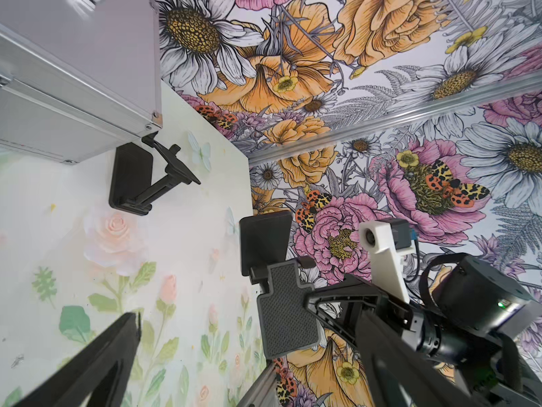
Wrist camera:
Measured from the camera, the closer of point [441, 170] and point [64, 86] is point [64, 86].
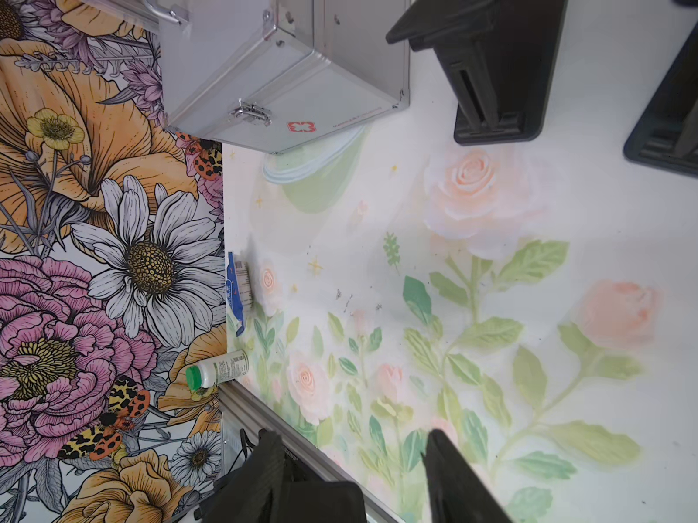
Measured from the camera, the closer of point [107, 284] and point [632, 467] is point [632, 467].
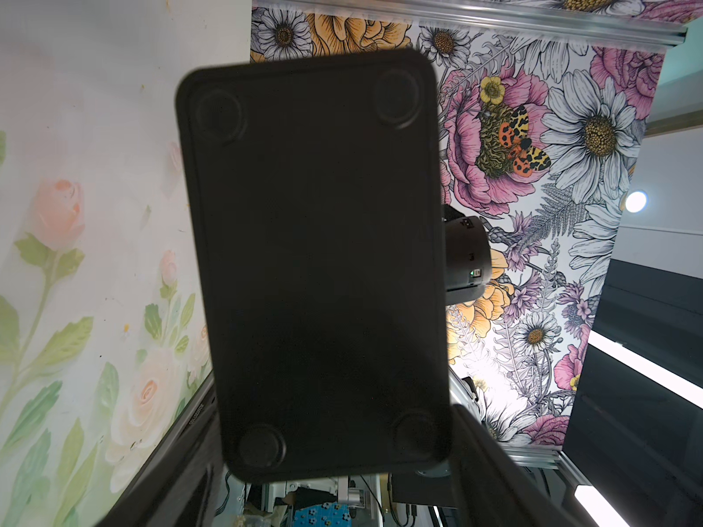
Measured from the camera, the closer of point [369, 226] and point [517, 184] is point [369, 226].
